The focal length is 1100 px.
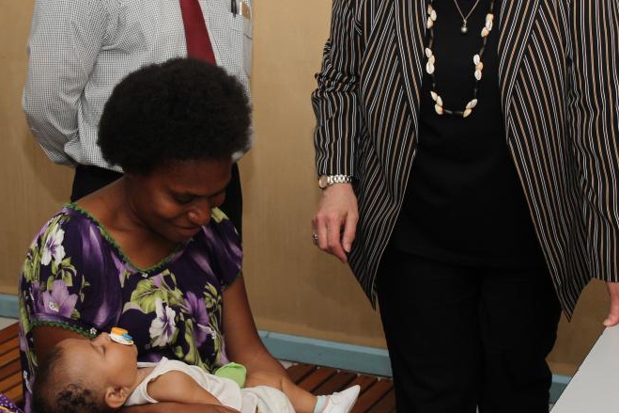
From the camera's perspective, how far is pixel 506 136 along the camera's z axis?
2.13 metres

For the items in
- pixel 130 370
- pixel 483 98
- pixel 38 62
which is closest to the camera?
pixel 130 370

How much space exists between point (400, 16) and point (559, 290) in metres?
0.65

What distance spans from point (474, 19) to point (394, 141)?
0.96ft

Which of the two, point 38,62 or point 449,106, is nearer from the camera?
point 449,106

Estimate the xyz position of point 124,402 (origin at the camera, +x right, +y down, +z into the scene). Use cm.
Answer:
(-30, 31, 180)

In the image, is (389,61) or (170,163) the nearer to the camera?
(170,163)

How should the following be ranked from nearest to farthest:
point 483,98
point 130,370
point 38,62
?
1. point 130,370
2. point 483,98
3. point 38,62

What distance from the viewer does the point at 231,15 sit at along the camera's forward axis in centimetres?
307

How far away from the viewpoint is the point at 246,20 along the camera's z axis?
10.4 ft

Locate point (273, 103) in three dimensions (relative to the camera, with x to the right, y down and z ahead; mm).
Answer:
(-126, -367, 3905)

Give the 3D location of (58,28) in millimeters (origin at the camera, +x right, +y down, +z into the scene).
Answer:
(-645, -458, 2857)

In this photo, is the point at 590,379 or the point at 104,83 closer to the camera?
the point at 590,379

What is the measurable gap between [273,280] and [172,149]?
2.27 metres

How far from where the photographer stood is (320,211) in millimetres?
2361

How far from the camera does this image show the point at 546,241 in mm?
2189

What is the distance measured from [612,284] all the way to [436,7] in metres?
0.65

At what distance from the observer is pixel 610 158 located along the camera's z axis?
212 centimetres

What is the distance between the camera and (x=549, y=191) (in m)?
2.17

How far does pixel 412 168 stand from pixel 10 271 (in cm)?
275

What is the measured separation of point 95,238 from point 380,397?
4.69 feet

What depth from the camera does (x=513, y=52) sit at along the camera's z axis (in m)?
2.09

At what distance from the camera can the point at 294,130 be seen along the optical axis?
153 inches
